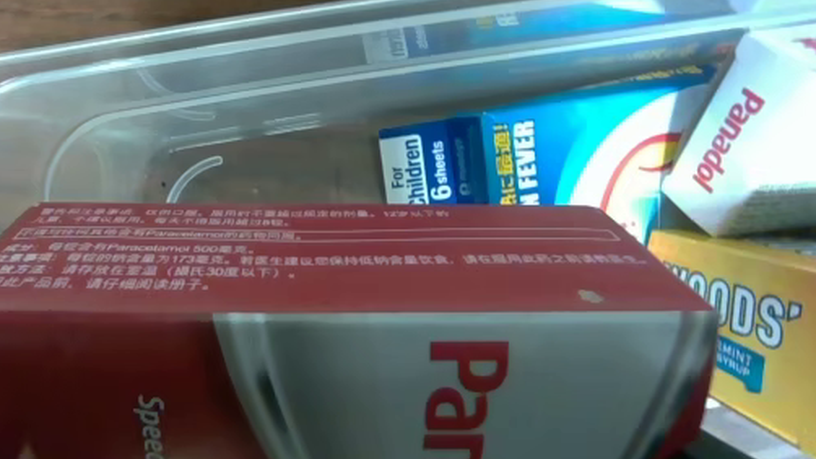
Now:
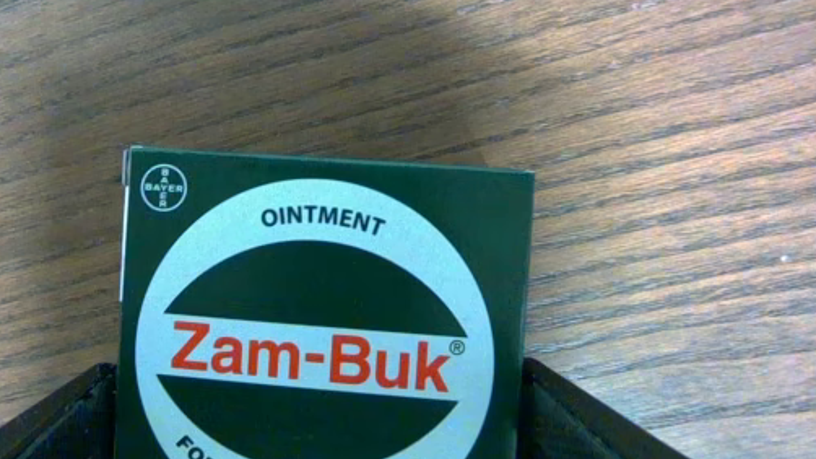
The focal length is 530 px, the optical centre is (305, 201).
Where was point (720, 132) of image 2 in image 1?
out of view
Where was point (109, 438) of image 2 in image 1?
on the gripper
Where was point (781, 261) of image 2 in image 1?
out of view
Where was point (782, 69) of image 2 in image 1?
out of view
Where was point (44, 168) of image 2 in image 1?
out of view
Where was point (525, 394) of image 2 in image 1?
on the gripper
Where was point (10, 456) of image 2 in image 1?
on the gripper
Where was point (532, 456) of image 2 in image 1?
on the gripper
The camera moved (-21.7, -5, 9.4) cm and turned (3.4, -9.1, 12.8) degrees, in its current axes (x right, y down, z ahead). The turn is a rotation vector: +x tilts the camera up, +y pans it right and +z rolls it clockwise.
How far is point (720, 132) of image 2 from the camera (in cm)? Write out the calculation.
In image 1: out of view, so can't triangulate
Depth ≈ 10.1 cm
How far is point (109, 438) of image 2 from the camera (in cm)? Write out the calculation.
In image 1: it moves with the camera, so can't triangulate
Depth ≈ 8.9 cm
